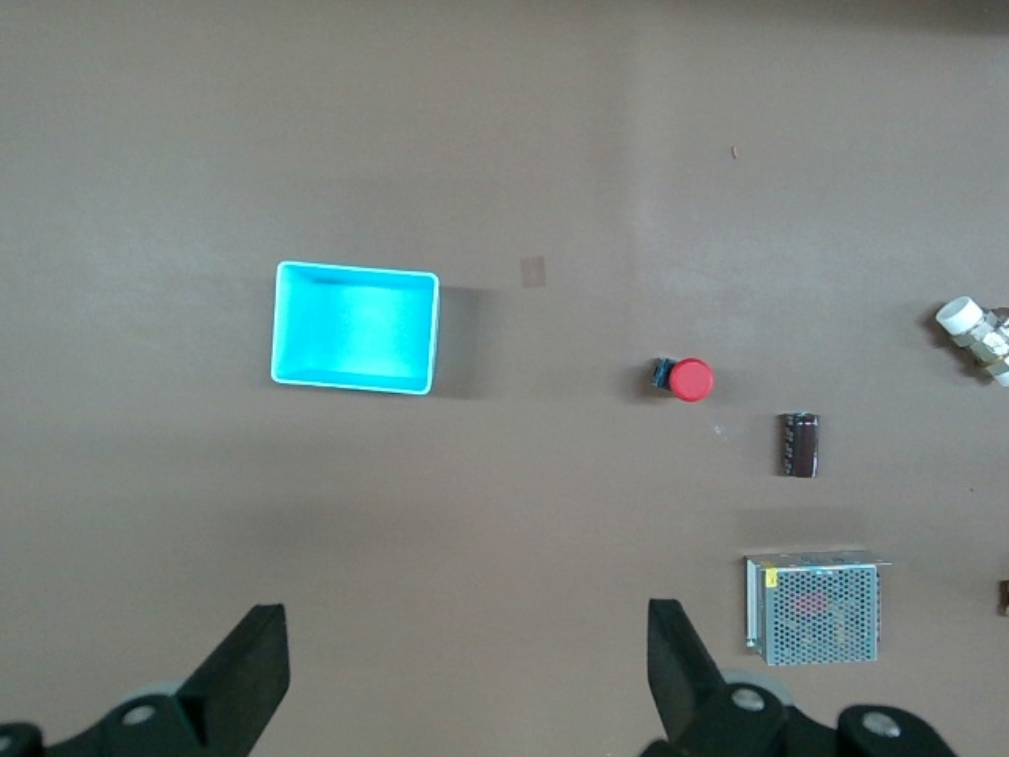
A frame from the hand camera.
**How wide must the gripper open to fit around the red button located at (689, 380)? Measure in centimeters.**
I'd say 3.6 cm.

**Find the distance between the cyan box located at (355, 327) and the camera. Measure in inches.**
Looks like 24.0 in.

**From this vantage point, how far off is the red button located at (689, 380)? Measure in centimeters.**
The camera is 53.3 cm from the red button located at (689, 380).

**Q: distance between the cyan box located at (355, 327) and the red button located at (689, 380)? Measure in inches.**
Around 12.8 in.

